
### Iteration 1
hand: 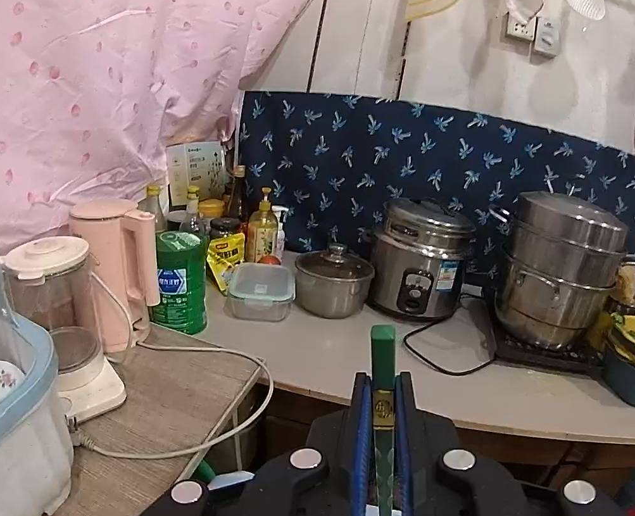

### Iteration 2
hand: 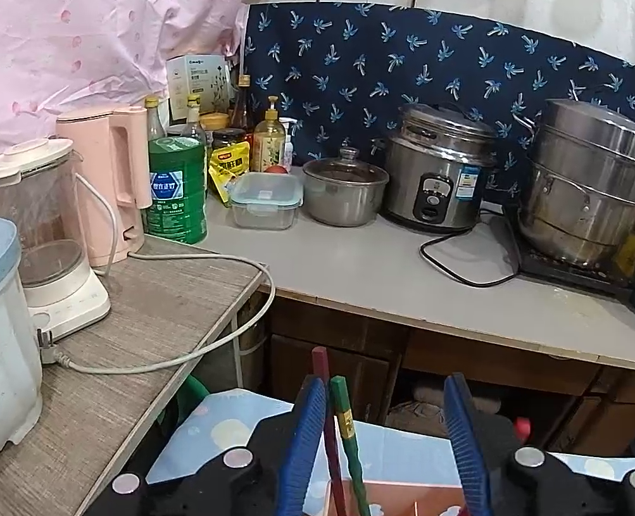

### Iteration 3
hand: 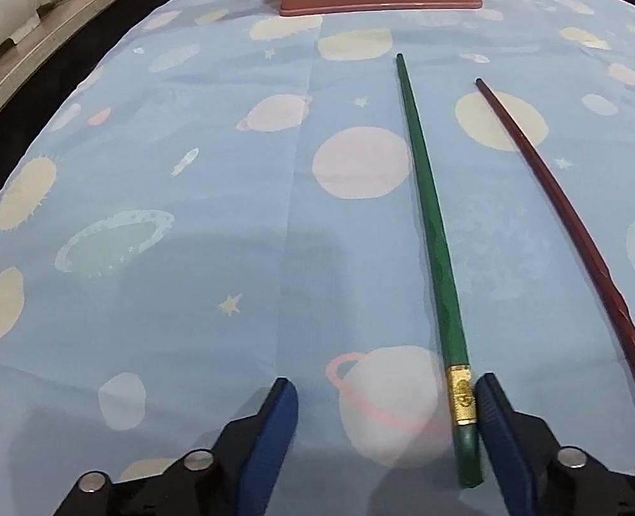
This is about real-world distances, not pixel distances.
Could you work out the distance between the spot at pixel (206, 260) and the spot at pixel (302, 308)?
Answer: It comes to 4.9 centimetres.
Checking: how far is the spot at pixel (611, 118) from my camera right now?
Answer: Looks like 18.0 centimetres.
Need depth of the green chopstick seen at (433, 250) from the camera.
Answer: It's 14.4 centimetres away.
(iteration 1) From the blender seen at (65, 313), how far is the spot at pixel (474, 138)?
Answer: Around 103.0 centimetres, point to point.
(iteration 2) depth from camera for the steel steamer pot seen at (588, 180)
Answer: 59.0 centimetres, roughly.
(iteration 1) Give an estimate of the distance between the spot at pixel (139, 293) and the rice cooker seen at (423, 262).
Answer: I get 59.2 centimetres.
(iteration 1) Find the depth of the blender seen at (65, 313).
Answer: Maybe 48.3 centimetres.
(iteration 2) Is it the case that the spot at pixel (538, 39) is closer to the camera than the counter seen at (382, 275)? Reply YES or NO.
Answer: NO
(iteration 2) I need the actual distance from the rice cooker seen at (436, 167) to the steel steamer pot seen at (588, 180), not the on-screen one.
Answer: Somewhere around 31.2 centimetres.
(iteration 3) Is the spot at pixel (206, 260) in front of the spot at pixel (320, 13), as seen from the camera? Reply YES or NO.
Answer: YES
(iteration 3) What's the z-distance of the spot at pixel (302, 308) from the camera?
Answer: 14.3 centimetres, roughly.
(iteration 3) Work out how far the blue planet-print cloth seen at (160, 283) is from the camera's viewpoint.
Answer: About 15.9 centimetres.
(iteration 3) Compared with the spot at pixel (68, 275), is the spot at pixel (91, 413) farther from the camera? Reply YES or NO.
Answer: NO
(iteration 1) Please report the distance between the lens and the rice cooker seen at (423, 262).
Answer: The depth is 84.8 centimetres.
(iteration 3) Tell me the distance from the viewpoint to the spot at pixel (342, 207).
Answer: Its depth is about 16.6 centimetres.
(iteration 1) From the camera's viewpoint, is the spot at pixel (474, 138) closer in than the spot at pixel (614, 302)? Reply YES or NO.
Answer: NO
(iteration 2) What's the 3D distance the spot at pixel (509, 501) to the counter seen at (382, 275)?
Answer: Roughly 61.7 centimetres in a straight line.
